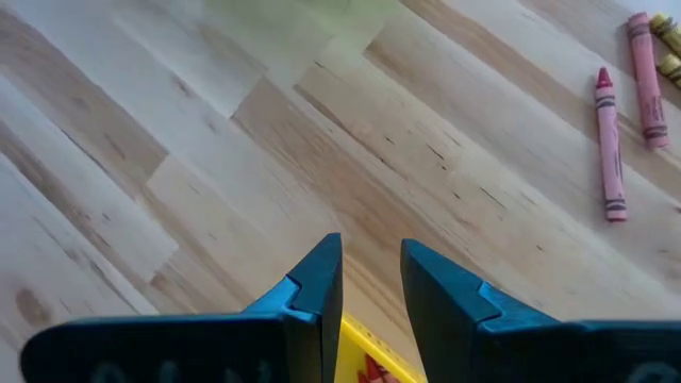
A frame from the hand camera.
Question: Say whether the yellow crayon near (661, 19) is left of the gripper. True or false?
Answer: False

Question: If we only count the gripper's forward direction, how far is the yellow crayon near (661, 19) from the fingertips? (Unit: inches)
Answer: Roughly 5.0 in ahead of the tips.

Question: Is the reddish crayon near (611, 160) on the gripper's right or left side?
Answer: Right.

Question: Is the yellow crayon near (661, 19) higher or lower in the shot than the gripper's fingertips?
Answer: In the shot, the yellow crayon near (661, 19) appears higher than the gripper's fingertips.

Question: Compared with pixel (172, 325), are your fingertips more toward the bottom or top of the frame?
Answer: The fingertips are closer to the top edge than pixel (172, 325).

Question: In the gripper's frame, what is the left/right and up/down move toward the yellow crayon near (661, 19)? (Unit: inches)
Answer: It's 6.8 in right and 3.1 in up.

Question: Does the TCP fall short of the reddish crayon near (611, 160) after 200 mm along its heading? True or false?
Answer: False

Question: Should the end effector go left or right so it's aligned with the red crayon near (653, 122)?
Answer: Confirmed: right.

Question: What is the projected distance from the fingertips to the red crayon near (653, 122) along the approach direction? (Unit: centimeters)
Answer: Something like 10.3 cm.

